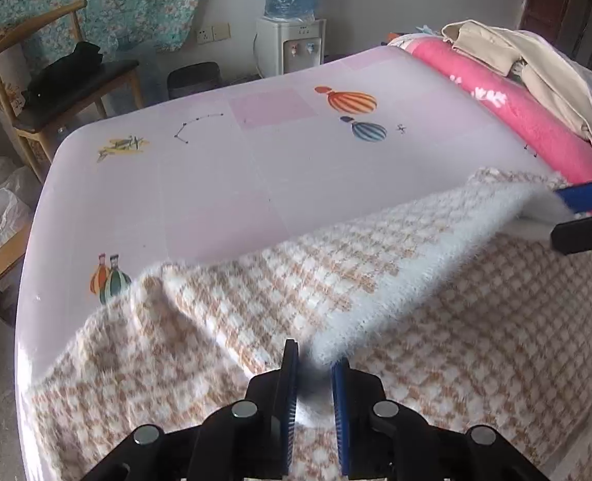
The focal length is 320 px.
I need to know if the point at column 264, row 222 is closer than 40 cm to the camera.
Yes.
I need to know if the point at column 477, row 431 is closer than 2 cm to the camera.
No.
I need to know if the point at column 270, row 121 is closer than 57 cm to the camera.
Yes.
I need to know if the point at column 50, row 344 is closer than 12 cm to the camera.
No.
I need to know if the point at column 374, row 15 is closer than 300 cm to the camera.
Yes.
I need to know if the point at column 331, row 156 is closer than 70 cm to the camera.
Yes.
